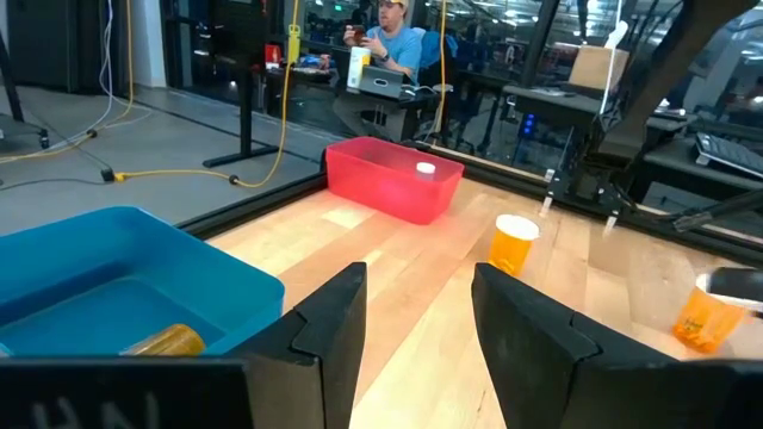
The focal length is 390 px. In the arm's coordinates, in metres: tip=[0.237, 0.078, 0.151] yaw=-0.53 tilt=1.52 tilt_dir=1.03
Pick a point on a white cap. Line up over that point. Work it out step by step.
White cap: pixel (518, 227)
Going straight down, the gripper lands: below the image
Error right in the image: about 0.154 m
Error up in the image: about 0.293 m
Image right, in the arm's axes = (cos(yaw), sin(yaw)) = (cos(-0.53), sin(-0.53)) = (0.863, -0.506)
Image up, in the arm's axes = (-sin(yaw), cos(yaw)) = (0.506, 0.863)
Move = error right * image right + error up * image up = 0.154 * (0.863, -0.506) + 0.293 * (0.506, 0.863) = (0.281, 0.175) m
Target = tip + move = (0.237, 0.078) + (0.281, 0.175) = (0.518, 0.253) m
Length of the move = sqrt(0.281^2 + 0.175^2) = 0.331 m
Already lined up (within 0.02 m)? 0.331 >= 0.02, so no
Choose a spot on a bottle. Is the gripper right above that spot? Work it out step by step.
Bottle: pixel (175, 341)
Going straight down, the gripper lands: below the image
Error right in the image: about -0.114 m
Error up in the image: about 0.090 m
Image right, in the arm's axes = (cos(yaw), sin(yaw)) = (cos(-0.53), sin(-0.53)) = (0.863, -0.506)
Image up, in the arm's axes = (-sin(yaw), cos(yaw)) = (0.506, 0.863)
Move = error right * image right + error up * image up = -0.114 * (0.863, -0.506) + 0.090 * (0.506, 0.863) = (-0.053, 0.135) m
Target = tip + move = (0.237, 0.078) + (-0.053, 0.135) = (0.184, 0.213) m
Length of the move = sqrt((-0.053)^2 + 0.135^2) = 0.145 m
Lined up (within 0.02 m)? 0.145 >= 0.02, so no
